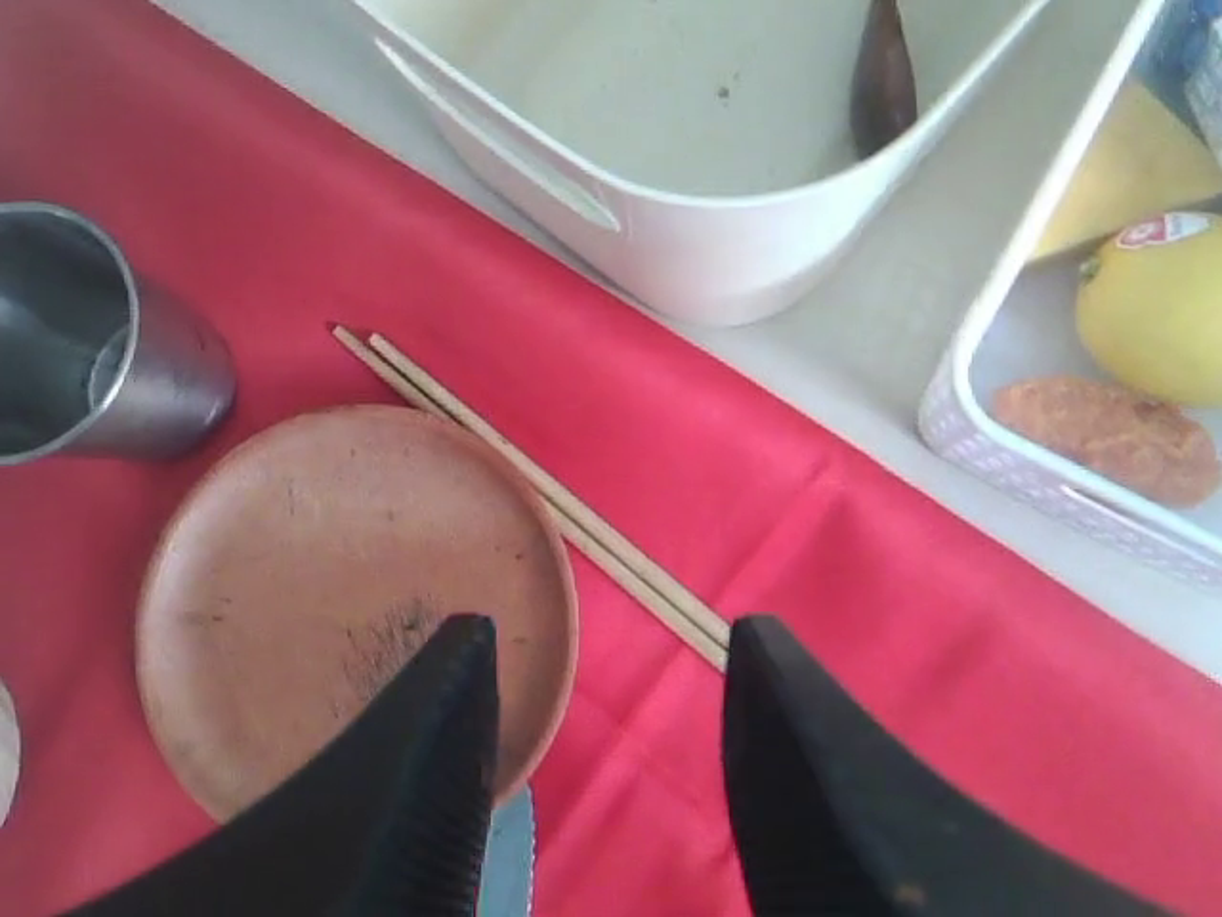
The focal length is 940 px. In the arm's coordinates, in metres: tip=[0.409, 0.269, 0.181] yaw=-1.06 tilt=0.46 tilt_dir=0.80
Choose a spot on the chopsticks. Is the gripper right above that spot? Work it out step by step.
Chopsticks: at (541, 482)
Where the gripper would land: (680, 574)
Error right in the image ≈ -0.048 m
Error up in the image ≈ 0.029 m
Image right, in the arm's axes = (cos(yaw), sin(yaw)) = (cos(-1.06), sin(-1.06)) = (0.489, -0.872)
Image up, in the arm's axes = (-sin(yaw), cos(yaw)) = (0.872, 0.489)
Move = error right × image right + error up × image up = -0.048 × (0.489, -0.872) + 0.029 × (0.872, 0.489) = (0.002, 0.056) m
Goal = tip + move = (0.409, 0.269) + (0.002, 0.056) = (0.411, 0.325) m
Distance to move = √(0.002² + 0.056²) = 0.056 m
Lined up (within 0.02 m)? 0.056 ≥ 0.02, so no
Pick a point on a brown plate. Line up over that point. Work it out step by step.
Brown plate: at (354, 595)
Where the gripper would land: (680, 574)
Error right in the image ≈ -0.111 m
Error up in the image ≈ -0.010 m
Image right, in the arm's axes = (cos(yaw), sin(yaw)) = (cos(-1.06), sin(-1.06)) = (0.489, -0.872)
Image up, in the arm's axes = (-sin(yaw), cos(yaw)) = (0.872, 0.489)
Move = error right × image right + error up × image up = -0.111 × (0.489, -0.872) + (-0.010) × (0.872, 0.489) = (-0.063, 0.092) m
Goal = tip + move = (0.409, 0.269) + (-0.063, 0.092) = (0.346, 0.361) m
Distance to move = √((-0.063)² + 0.092²) = 0.112 m
Lined up to begin with (within 0.02 m)? 0.112 ≥ 0.02, so no
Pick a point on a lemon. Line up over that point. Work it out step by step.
Lemon: at (1165, 295)
Where the gripper would land: (680, 574)
Error right in the image ≈ 0.137 m
Error up in the image ≈ 0.085 m
Image right, in the arm's axes = (cos(yaw), sin(yaw)) = (cos(-1.06), sin(-1.06)) = (0.489, -0.872)
Image up, in the arm's axes = (-sin(yaw), cos(yaw)) = (0.872, 0.489)
Move = error right × image right + error up × image up = 0.137 × (0.489, -0.872) + 0.085 × (0.872, 0.489) = (0.141, -0.078) m
Goal = tip + move = (0.409, 0.269) + (0.141, -0.078) = (0.550, 0.191) m
Distance to move = √(0.141² + (-0.078)²) = 0.161 m
Lined up to begin with (within 0.02 m)? 0.161 ≥ 0.02, so no
